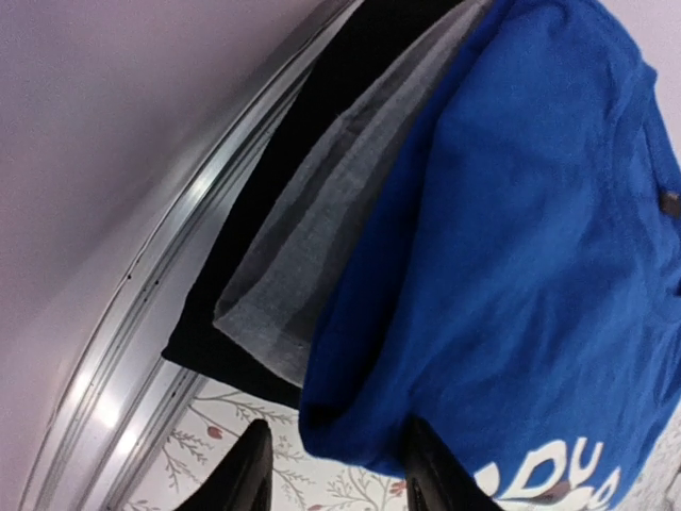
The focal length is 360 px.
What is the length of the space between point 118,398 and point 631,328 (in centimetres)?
23.7

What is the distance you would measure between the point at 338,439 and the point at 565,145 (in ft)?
0.419

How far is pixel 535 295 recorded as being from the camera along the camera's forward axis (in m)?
0.105

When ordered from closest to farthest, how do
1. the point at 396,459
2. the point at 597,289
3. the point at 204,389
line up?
1. the point at 396,459
2. the point at 597,289
3. the point at 204,389

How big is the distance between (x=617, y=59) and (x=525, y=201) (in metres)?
0.115

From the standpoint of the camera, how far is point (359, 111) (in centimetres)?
12.6

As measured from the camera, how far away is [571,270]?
112 mm

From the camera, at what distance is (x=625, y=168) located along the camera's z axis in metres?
0.130

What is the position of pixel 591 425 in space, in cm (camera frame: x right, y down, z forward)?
(10.4, 7.1, 11.1)

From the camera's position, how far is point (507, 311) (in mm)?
99

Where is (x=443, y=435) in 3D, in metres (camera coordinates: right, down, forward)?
(0.029, 0.050, 0.087)

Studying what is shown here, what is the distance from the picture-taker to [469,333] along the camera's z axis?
0.304ft

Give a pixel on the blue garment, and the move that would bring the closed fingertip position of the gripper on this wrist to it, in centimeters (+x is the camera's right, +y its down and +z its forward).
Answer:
(511, 265), offset (5.1, -4.7, 0.5)

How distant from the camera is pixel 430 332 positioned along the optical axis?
88mm

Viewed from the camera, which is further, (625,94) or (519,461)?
(625,94)

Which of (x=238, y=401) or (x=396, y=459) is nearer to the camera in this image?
(x=396, y=459)

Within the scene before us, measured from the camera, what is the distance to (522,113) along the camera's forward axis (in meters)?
0.109

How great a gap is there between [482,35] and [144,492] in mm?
263
